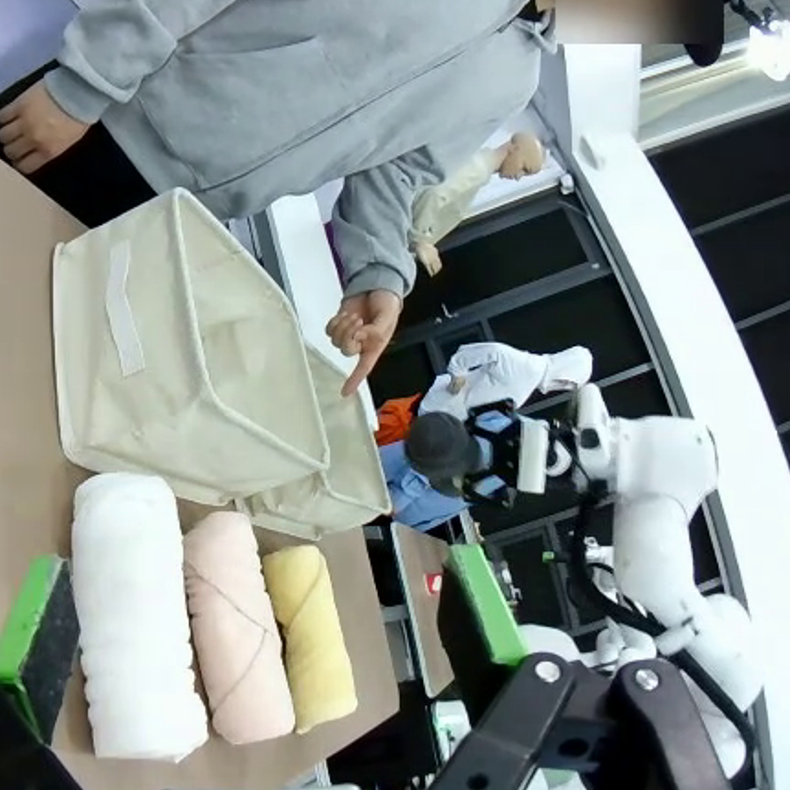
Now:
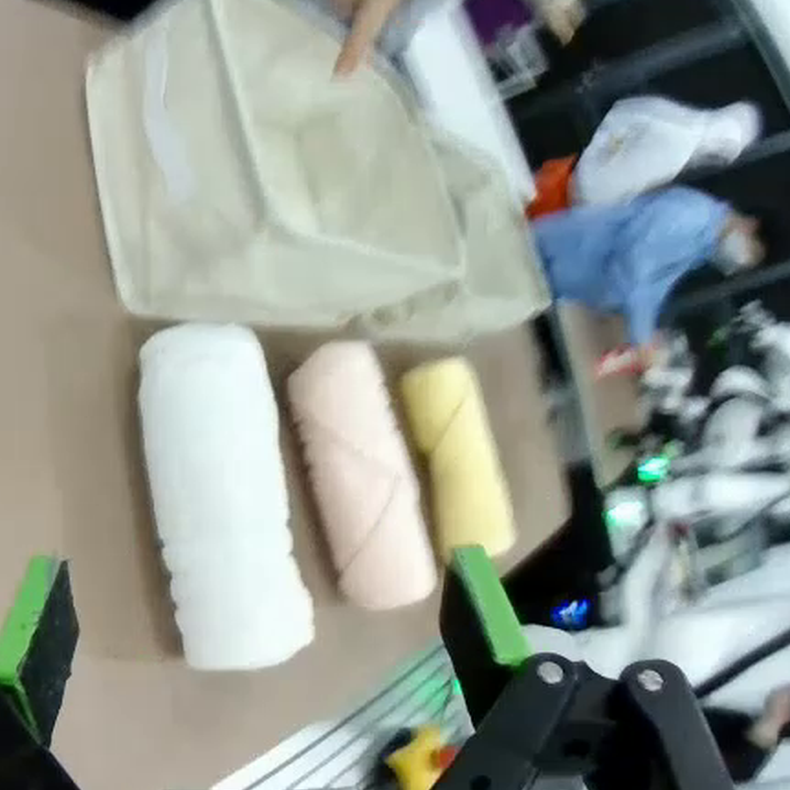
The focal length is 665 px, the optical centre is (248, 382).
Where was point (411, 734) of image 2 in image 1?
out of view
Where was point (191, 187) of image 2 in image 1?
[139, 362]
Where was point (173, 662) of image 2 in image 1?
[84, 755]
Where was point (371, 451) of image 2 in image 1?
[247, 604]
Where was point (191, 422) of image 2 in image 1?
[120, 547]
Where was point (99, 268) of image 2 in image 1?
[47, 415]
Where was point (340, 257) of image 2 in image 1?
[243, 436]
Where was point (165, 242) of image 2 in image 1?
[109, 403]
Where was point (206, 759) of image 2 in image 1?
out of view
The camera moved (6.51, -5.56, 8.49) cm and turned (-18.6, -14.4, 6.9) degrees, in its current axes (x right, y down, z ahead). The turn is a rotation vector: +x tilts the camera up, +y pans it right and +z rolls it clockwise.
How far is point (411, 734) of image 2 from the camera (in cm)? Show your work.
In image 1: out of view, so can't triangulate
Depth by eye ≈ 78.1 cm
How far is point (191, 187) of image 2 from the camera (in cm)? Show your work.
In image 1: (139, 362)
Lens distortion: small
With the camera's turn undone = (139, 362) rotated by (18.6, 14.4, -6.9) degrees = (291, 140)
Parallax in x = 291 - 191 = 100 px
Pixels from centre = 291 - 248 = 43 px
Depth = (focal length · move right - pixels from centre · move ahead) / parallax = (665 · 6.51 - 43 · 8.49) / 100 = (4329.15 - 365.07) / 100 = 3964.08 / 100 = 39.6 cm
